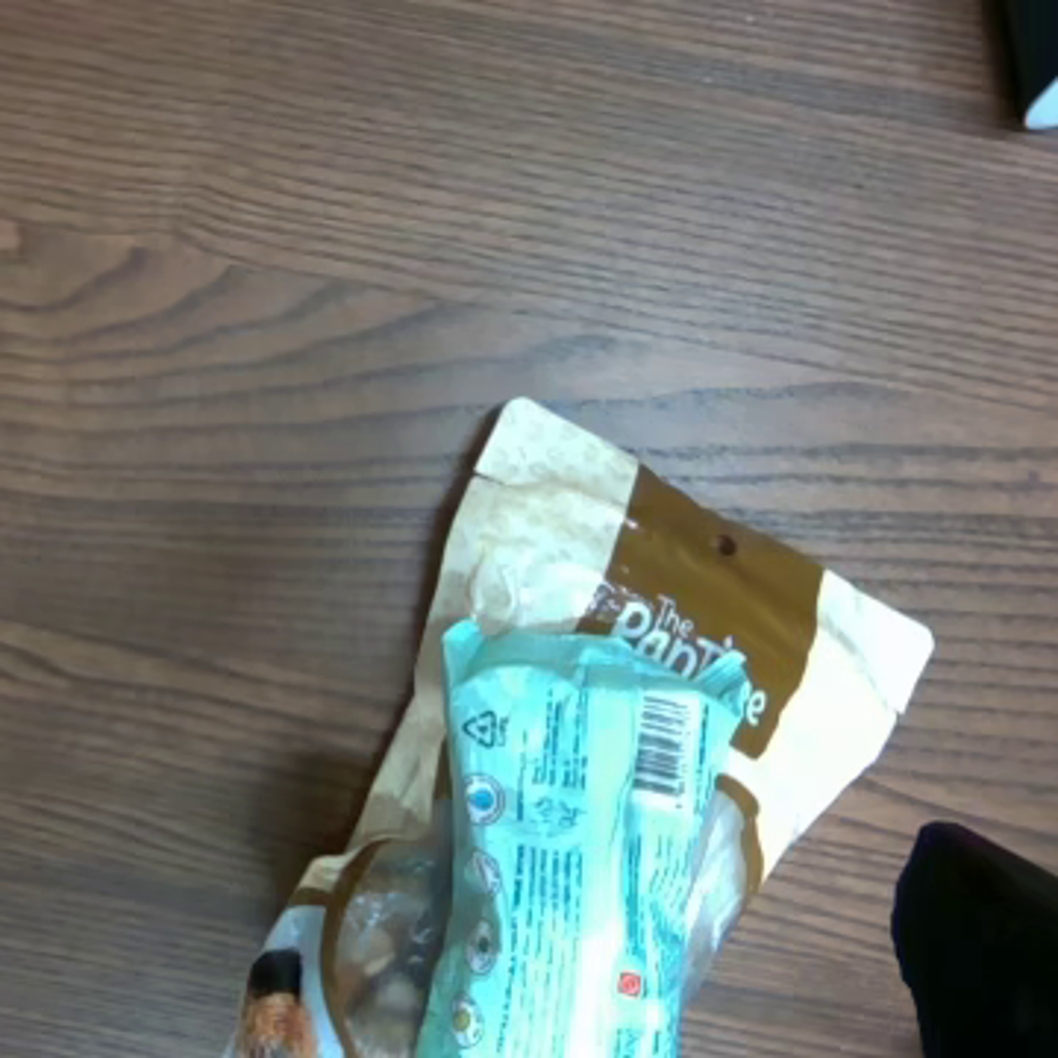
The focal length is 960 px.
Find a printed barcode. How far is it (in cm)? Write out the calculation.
Position in the image: (662, 765)
Endpoints: (659, 796), (671, 700)
Apparent span = sqrt((671 - 659)**2 + (796 - 700)**2) = 97 px
Actual span ~ 2.4 cm
Depth = focal length * actual span / apparent span = 960 * 2.4 / 97 = 23.8 cm
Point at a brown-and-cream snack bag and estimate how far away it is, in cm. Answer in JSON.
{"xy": [583, 553], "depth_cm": 26.2}
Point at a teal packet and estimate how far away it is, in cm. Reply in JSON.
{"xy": [589, 736], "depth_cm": 24.3}
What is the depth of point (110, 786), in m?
0.298
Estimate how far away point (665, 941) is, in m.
0.236
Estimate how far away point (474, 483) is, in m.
0.270
